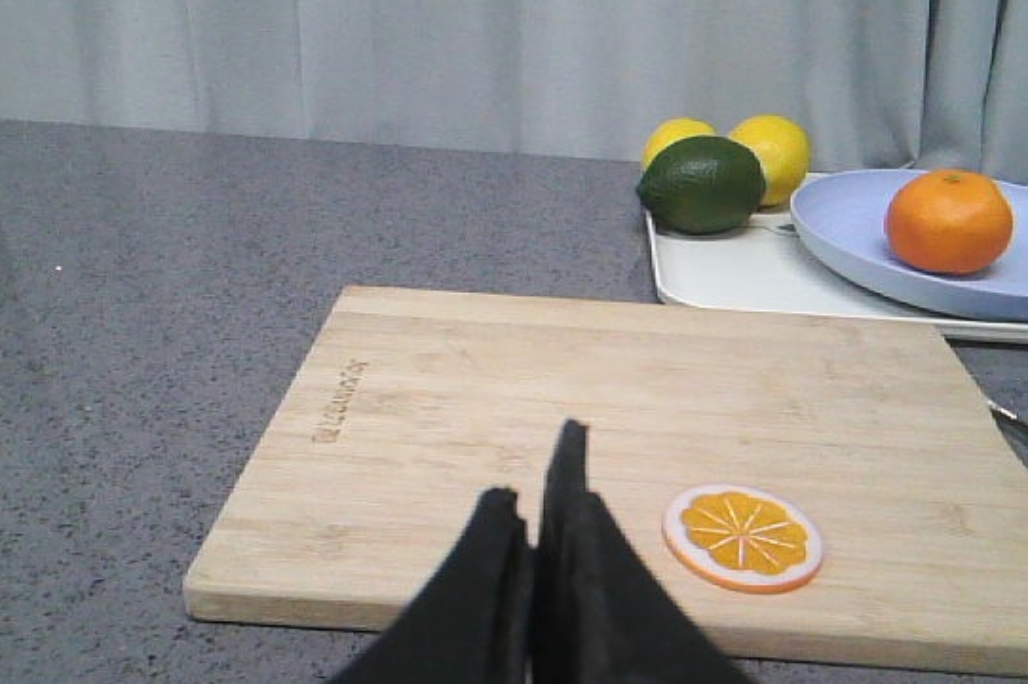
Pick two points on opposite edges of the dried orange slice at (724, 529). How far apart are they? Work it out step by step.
Actual span ≈ 5.7 cm
Endpoints: (673, 504), (814, 574)
Span in the image = sqrt((814 - 673)^2 + (574 - 504)^2) = 157 px
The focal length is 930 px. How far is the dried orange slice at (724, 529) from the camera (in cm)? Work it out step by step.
Distance = focal length * actual span / span in the image = 930 * 5.7 / 157 = 33.8 cm
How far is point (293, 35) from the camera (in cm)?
76.9
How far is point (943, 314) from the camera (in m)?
0.567
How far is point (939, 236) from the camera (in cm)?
57.5
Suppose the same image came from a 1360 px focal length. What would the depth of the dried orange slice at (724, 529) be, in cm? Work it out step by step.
Distance = focal length * actual span / span in the image = 1360 * 5.7 / 157 = 49.4 cm
